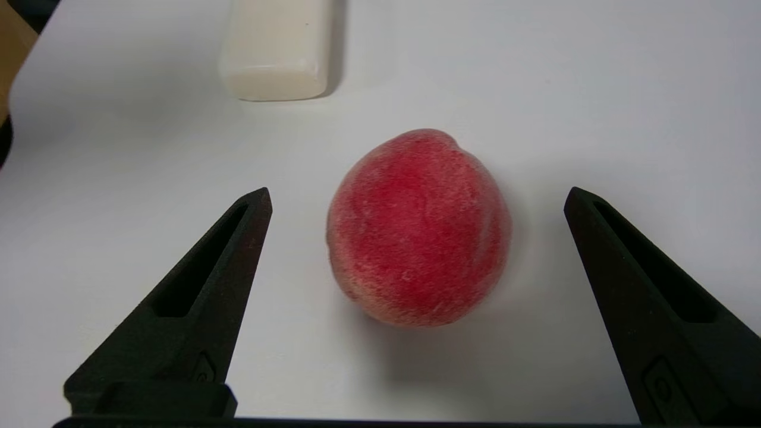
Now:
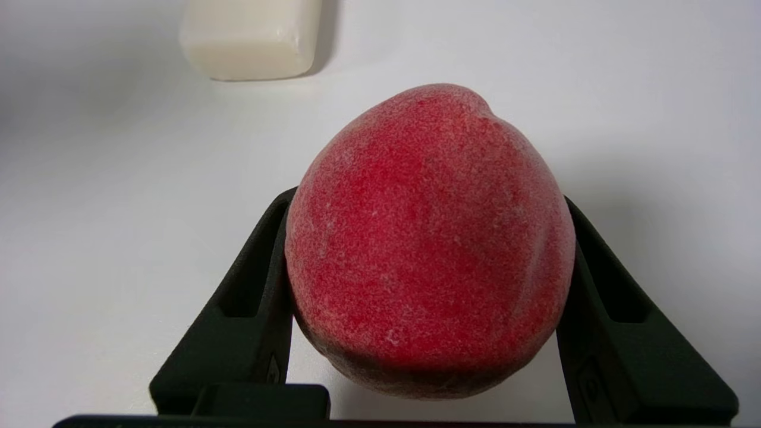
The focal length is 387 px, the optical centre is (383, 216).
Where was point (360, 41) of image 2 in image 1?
[365, 68]
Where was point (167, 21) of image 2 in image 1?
[197, 49]
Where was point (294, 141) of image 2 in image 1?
[314, 151]
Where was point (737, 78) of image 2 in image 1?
[662, 101]
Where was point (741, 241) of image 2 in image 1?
[663, 225]
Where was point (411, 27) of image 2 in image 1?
[406, 56]
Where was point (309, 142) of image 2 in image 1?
[326, 152]
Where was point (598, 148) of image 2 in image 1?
[557, 155]
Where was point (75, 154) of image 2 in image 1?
[125, 163]
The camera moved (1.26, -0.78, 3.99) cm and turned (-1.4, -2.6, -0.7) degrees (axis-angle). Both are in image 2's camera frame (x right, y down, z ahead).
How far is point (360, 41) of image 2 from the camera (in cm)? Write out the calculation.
Match in image 1: (365, 68)
Lens distortion: small
With the camera's turn undone = (365, 68) rotated by (1.4, 2.6, 0.7) degrees = (384, 57)
Shift in x = 384 − 360 = 24 px
Pixels from centre = 384 − 383 = 1 px
Depth = (focal length × move right − pixels from centre × move ahead) ÷ shift = (387 × 1.26 − 1 × 3.99) ÷ 24 = (487.62 − 3.99) ÷ 24 = 483.63 ÷ 24 = 20.2 cm
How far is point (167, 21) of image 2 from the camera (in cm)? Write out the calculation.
Match in image 1: (197, 49)
Lens distortion: small
With the camera's turn undone = (197, 49) rotated by (1.4, 2.6, 0.7) degrees = (218, 39)
Shift in x = 218 − 167 = 51 px
Pixels from centre = 218 − 383 = -165 px
Depth = (focal length × move right − pixels from centre × move ahead) ÷ shift = (387 × 1.26 − (-165) × 3.99) ÷ 51 = (487.62 − (-658.35)) ÷ 51 = 1145.97 ÷ 51 = 22.5 cm
